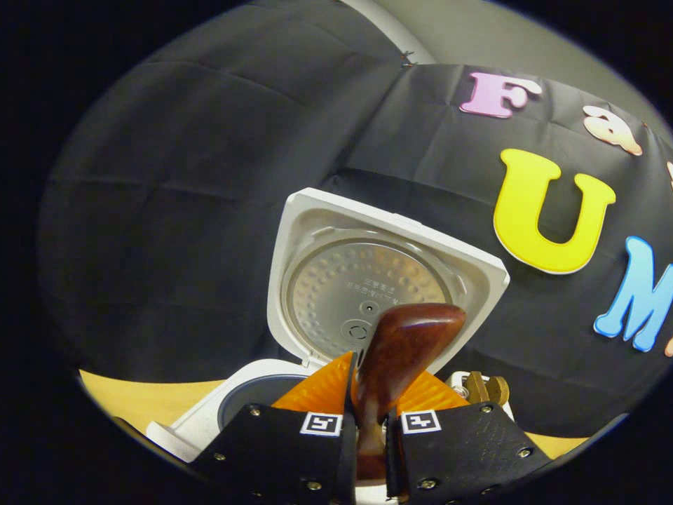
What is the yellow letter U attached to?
The black backdrop
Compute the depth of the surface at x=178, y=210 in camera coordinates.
63.7 centimeters
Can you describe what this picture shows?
A gripper holds a glossy brown handle in front of an open white appliance that looks like a rice cooker, with colourful letters on a black backdrop behind it.
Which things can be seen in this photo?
A black gripper with orange fingers and square markers, a glossy brown handle, an open white appliance, colourful letters and a black backdrop.
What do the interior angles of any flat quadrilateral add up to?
They add up to 360 degrees.
